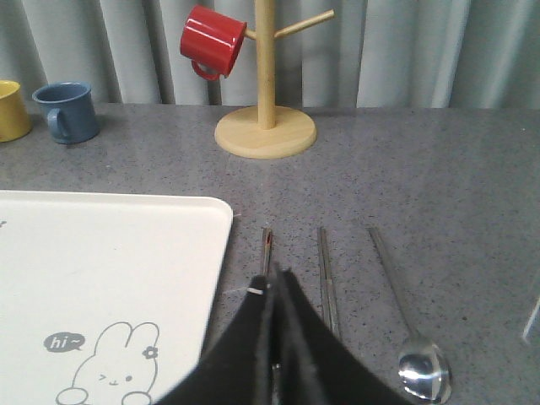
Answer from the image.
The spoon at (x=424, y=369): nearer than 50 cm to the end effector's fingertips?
Yes
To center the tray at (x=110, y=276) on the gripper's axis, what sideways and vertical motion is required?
The in-plane displacement from the gripper axis to the tray at (x=110, y=276) amounts to 14.9 cm left and 13.5 cm down.
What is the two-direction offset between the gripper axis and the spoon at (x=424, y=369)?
It's 11.0 cm right and 15.6 cm down in the gripper's frame.
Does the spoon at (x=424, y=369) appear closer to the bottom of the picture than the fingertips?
Yes.
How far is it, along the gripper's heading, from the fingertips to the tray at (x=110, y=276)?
23.3 cm in the pointing direction.
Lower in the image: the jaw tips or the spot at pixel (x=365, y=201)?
The jaw tips are lower in the image.
